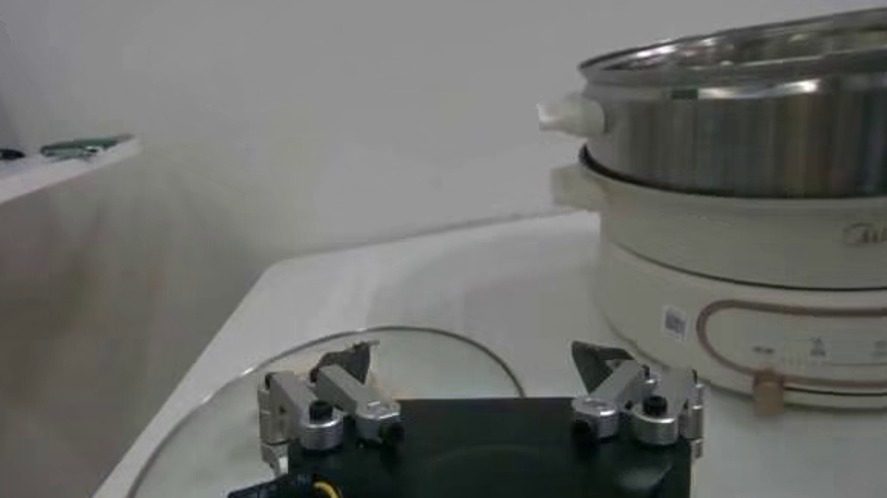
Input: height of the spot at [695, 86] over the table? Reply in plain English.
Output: Its height is 21.3 cm.
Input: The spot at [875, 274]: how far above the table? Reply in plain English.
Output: Its height is 10.7 cm.
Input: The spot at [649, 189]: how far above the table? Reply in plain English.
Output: It's 15.0 cm up.
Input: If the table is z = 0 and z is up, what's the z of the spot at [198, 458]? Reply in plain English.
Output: It's 0.0 cm up.
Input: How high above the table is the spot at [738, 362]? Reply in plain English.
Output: It's 4.0 cm up.
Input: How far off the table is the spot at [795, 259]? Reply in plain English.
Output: Its height is 11.6 cm.
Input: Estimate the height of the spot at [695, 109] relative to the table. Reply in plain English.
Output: It's 20.1 cm up.
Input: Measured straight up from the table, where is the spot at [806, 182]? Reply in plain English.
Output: Its height is 16.1 cm.
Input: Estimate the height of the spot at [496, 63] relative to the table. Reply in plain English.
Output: Its height is 21.6 cm.
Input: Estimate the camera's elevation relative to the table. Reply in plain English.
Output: The camera is at 26.1 cm.
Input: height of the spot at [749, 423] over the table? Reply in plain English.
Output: Its height is 0.0 cm.
